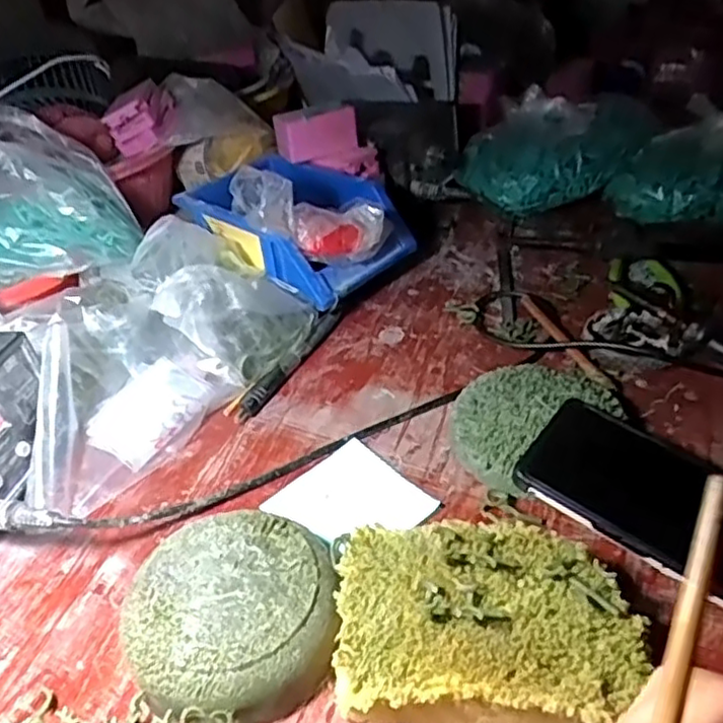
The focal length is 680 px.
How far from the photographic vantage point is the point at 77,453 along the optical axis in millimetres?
432

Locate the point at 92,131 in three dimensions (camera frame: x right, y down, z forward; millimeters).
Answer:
(-259, -222, 651)

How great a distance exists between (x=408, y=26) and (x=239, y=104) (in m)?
0.24

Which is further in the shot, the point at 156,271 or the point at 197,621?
the point at 156,271

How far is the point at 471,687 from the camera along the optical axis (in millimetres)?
275

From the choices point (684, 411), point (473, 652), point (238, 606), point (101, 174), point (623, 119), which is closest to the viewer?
point (473, 652)

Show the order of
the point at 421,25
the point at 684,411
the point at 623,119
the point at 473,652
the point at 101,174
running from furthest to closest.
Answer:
the point at 421,25, the point at 623,119, the point at 101,174, the point at 684,411, the point at 473,652

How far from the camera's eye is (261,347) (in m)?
0.50

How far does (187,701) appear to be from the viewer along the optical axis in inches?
11.49

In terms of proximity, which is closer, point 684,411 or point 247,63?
point 684,411

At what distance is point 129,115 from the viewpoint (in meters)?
0.64

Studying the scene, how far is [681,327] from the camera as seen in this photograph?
0.47 meters

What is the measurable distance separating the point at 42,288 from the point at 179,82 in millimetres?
331

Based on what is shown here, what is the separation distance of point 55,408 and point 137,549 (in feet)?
0.32

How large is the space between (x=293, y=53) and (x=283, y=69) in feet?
0.08

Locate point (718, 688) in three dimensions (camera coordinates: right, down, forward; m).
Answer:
(0.093, 0.085, 0.181)

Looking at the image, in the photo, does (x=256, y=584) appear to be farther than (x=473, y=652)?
Yes

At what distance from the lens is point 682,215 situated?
0.64 metres

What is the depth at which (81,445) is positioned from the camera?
0.43 metres

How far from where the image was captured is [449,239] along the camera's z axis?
0.68 m

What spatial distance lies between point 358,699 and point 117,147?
0.57 meters

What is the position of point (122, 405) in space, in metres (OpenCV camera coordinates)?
(-0.162, 0.029, 0.455)

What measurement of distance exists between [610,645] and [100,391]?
353 millimetres
